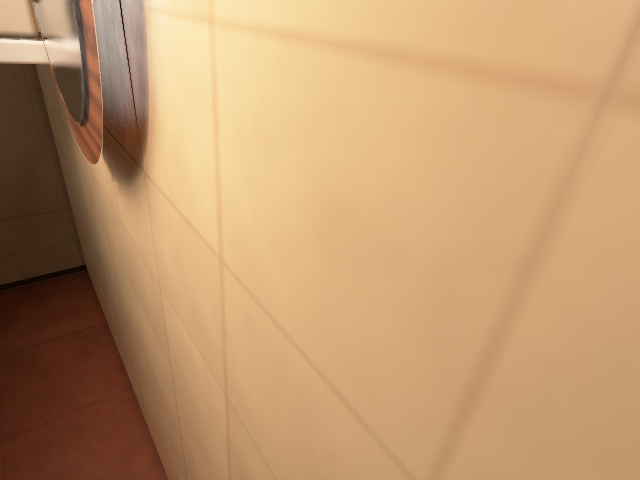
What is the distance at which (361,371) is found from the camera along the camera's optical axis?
0.247 m

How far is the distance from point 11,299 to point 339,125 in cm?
267.6

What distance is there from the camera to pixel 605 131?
0.114 meters

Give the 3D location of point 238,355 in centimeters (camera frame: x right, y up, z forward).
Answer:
(-9.3, -13.1, 43.8)

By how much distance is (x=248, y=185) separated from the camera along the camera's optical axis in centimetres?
31.4

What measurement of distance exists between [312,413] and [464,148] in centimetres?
25.4

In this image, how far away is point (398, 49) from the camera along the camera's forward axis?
166 millimetres

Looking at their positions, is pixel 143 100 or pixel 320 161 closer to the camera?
pixel 320 161

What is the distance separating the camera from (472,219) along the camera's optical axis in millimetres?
157

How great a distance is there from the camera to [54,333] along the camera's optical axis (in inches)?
78.77

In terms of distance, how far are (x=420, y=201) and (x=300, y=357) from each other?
0.188 meters

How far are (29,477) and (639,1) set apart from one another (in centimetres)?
197.1

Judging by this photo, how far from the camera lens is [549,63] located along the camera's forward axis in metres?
0.122

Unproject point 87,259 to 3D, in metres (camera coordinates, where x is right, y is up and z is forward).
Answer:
(-1.332, -0.112, 2.206)

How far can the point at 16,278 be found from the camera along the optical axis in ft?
7.377

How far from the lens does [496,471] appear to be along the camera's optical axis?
178mm

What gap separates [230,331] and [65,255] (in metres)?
2.403

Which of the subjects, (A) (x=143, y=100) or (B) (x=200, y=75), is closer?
(B) (x=200, y=75)

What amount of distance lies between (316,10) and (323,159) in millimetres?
77

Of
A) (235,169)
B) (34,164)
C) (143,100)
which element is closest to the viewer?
(235,169)

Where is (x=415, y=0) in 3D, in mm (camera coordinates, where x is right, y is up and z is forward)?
(38, 96, 154)

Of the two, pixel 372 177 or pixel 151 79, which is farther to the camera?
pixel 151 79

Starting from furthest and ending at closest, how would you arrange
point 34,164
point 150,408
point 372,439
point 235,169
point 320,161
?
1. point 34,164
2. point 150,408
3. point 235,169
4. point 372,439
5. point 320,161
